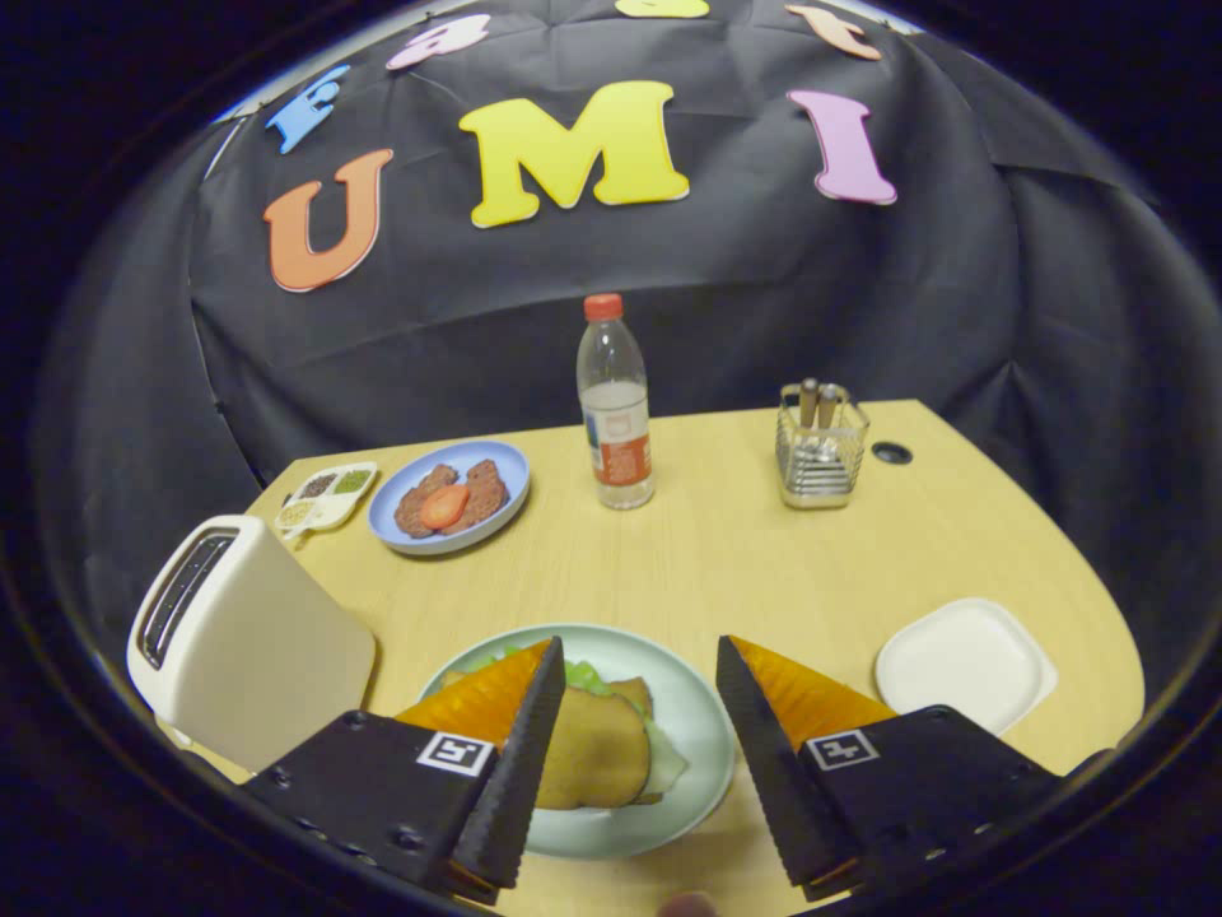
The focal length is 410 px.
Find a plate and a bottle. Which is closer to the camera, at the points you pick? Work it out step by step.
Plate: at (679, 717), depth ≈ 20.6 cm
Bottle: at (611, 380), depth ≈ 35.2 cm
Comparison: 20.6 < 35.2
Closer to the camera: plate
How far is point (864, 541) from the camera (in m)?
0.342
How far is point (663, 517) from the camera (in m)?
0.416
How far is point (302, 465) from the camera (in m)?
0.612
